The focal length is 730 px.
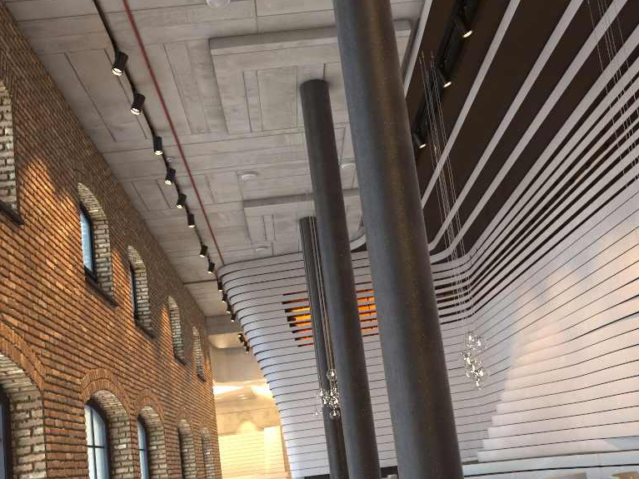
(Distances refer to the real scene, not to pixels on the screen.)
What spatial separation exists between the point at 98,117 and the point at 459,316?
9.39 m

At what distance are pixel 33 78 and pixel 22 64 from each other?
0.33m

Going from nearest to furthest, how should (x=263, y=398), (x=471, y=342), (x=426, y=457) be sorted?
1. (x=426, y=457)
2. (x=471, y=342)
3. (x=263, y=398)

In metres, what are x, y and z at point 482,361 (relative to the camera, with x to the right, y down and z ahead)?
(3.46, 2.59, 15.40)

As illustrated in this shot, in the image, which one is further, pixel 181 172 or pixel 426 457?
pixel 181 172

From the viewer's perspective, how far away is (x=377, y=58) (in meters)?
4.77

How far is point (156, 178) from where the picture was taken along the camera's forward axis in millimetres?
12364

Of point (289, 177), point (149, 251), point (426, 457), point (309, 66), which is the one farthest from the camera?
point (149, 251)

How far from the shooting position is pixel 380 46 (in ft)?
15.8

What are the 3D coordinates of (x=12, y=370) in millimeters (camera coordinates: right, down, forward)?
(-2803, 1191, 6605)

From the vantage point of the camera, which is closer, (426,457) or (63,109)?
(426,457)

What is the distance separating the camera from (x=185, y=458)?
666 inches

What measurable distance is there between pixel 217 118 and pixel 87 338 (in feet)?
11.9

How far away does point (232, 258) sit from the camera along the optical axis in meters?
17.4

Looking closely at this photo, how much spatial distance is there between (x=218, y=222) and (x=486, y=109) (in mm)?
6286

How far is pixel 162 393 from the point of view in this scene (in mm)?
13707

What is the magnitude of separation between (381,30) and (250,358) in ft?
84.9

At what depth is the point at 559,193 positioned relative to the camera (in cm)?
1107

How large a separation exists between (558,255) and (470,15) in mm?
3862

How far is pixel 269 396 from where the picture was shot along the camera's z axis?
37.2 meters

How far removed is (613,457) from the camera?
30.0 feet

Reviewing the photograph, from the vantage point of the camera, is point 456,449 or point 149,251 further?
point 149,251

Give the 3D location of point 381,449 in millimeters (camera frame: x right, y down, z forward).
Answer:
(1412, 4784, 16366)
